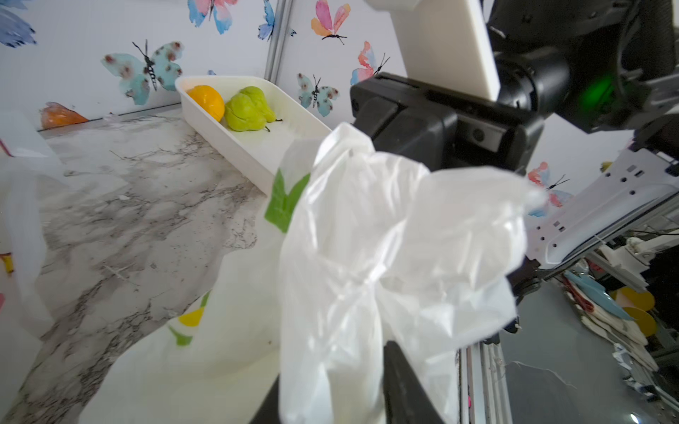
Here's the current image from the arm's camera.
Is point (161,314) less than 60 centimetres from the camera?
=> Yes
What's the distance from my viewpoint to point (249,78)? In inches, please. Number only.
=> 22.8
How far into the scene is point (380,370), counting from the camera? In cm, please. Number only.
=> 7.1
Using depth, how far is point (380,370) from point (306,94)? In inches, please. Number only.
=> 32.7
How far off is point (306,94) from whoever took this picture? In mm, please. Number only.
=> 778
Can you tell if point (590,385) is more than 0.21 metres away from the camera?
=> Yes
